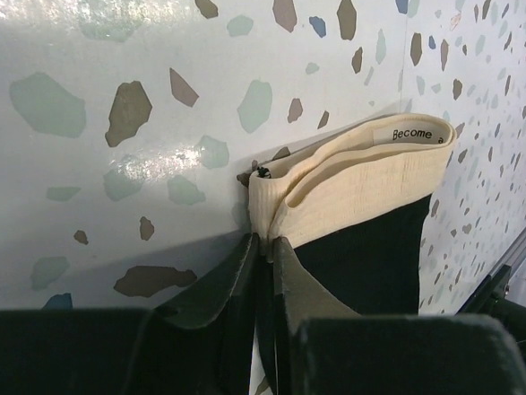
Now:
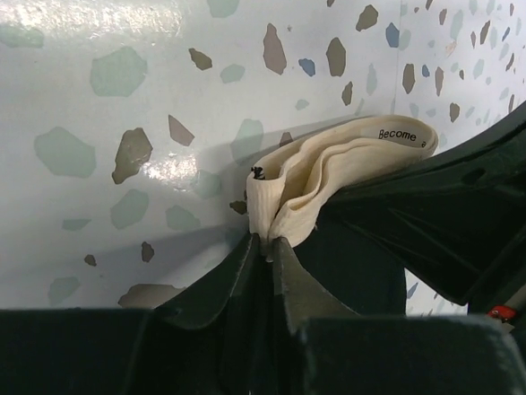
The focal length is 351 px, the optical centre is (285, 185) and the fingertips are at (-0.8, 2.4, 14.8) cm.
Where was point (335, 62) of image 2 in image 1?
[346, 24]
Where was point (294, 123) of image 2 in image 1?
[304, 88]
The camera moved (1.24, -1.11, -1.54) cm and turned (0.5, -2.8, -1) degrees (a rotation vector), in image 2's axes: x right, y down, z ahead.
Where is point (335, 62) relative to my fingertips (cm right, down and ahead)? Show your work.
In image 1: (346, 24)
Lens distortion: small
Corrected for the turn = (346, 24) rotated by (-0.5, 2.8, 1) degrees = (366, 27)
Shift in y = 27 − 62 = -35 px
Pixels from centre = 27 − 185 = -158 px
Depth = (focal length × move down − pixels from centre × move ahead) ÷ shift = (351 × (-1.11) − (-158) × (-1.54)) ÷ (-35) = (-389.61 − 243.32) ÷ (-35) = -632.93 ÷ (-35) = 18.1 cm
Right of the camera = (x − centre x) × depth ÷ focal length = (335 − 285) × 18.1 ÷ 351 = 2.6 cm
Down from the camera = (y − centre y) × depth ÷ focal length = (62 − 185) × 18.1 ÷ 351 = -6.3 cm
From the fingertips = (right, down, depth) − fingertips = (2.6, -6.3, 18.1) − (-0.8, 2.4, 14.8) = (3.4, -8.7, 3.3) cm
Between the fingers? no
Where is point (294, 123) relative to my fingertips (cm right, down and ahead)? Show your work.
In image 1: (304, 88)
Lens distortion: small
Corrected for the turn = (304, 88) rotated by (-0.5, 2.8, 1) degrees = (323, 91)
Shift in y = 91 − 123 = -32 px
Pixels from centre = 91 − 185 = -94 px
Depth = (focal length × move down − pixels from centre × move ahead) ÷ shift = (351 × (-1.11) − (-94) × (-1.54)) ÷ (-32) = (-389.61 − 144.76) ÷ (-32) = -534.37 ÷ (-32) = 16.7 cm
Right of the camera = (x − centre x) × depth ÷ focal length = (294 − 285) × 16.7 ÷ 351 = 0.4 cm
Down from the camera = (y − centre y) × depth ÷ focal length = (123 − 185) × 16.7 ÷ 351 = -2.9 cm
From the fingertips = (right, down, depth) − fingertips = (0.4, -2.9, 16.7) − (-0.8, 2.4, 14.8) = (1.2, -5.3, 1.9) cm
Between the fingers? no
